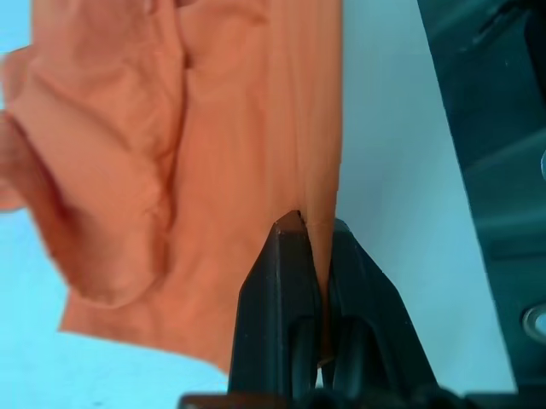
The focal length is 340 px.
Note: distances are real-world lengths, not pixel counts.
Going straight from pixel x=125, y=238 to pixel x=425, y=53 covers 21.7 cm.
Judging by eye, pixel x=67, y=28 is 21.1 cm from the camera.
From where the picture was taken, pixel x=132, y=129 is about 19.8 cm away.
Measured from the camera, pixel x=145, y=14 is 20.9 cm away.
